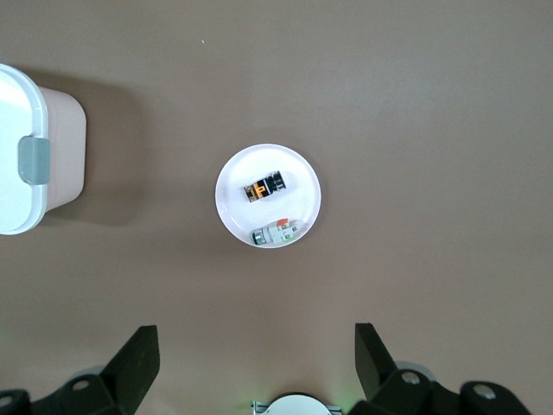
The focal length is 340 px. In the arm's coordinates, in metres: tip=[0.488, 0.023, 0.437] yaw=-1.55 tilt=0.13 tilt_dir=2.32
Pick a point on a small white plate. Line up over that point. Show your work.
Small white plate: at (298, 201)
Spot straight below the gripper: (294, 192)
Offset right in the picture ~ 0.008 m
Offset up in the picture ~ -0.015 m
Picture right, in the arm's axes = (cos(yaw), sin(yaw)) = (cos(-1.55), sin(-1.55)) = (0.021, -1.000)
Picture up, in the arm's axes = (-sin(yaw), cos(yaw)) = (1.000, 0.021)
Move = offset right * picture right + offset up * picture up = 0.008 * (0.021, -1.000) + (-0.015) * (1.000, 0.021) = (-0.015, -0.008) m
Target = tip + move = (0.488, 0.023) + (-0.015, -0.008) = (0.473, 0.015) m
Distance to move = sqrt((-0.015)**2 + (-0.008)**2) = 0.017 m
Lined up before the move (within 0.02 m)? 0.017 < 0.02, so yes
